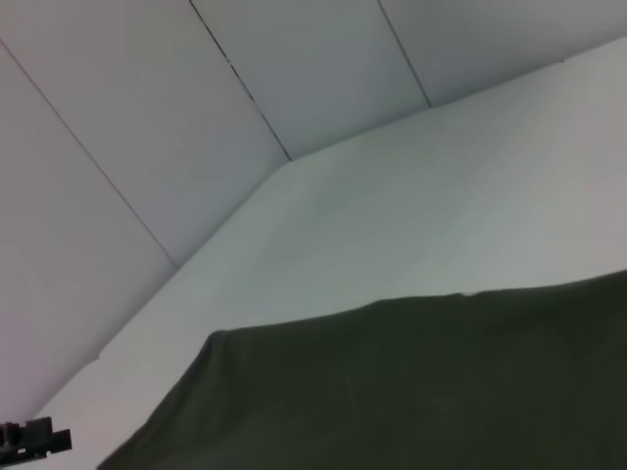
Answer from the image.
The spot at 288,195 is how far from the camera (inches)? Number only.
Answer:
44.0
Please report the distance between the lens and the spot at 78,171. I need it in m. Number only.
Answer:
1.003
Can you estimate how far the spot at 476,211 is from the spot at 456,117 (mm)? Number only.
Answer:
359
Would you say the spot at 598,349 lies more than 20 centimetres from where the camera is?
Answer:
Yep
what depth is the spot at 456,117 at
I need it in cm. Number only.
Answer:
96.8
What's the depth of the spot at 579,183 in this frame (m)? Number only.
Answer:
0.588
